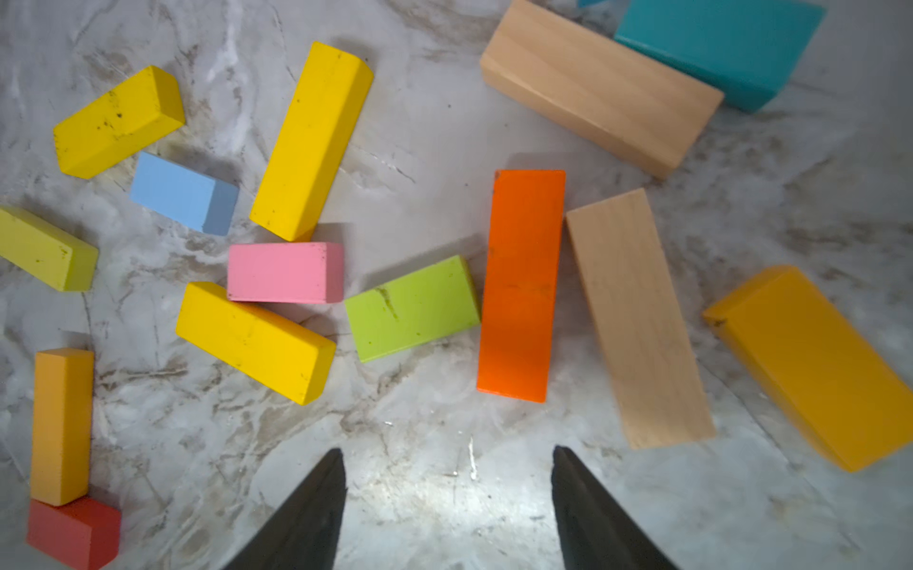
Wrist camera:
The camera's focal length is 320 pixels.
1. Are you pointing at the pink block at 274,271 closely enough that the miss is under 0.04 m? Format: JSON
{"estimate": false}
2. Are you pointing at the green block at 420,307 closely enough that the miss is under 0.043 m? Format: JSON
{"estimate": true}
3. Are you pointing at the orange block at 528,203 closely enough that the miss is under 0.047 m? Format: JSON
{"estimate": false}
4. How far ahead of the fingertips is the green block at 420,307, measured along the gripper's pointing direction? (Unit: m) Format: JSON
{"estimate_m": 0.060}
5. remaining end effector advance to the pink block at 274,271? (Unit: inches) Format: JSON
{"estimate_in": 3.3}
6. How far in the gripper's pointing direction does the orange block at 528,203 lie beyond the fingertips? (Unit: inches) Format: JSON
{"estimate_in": 2.7}
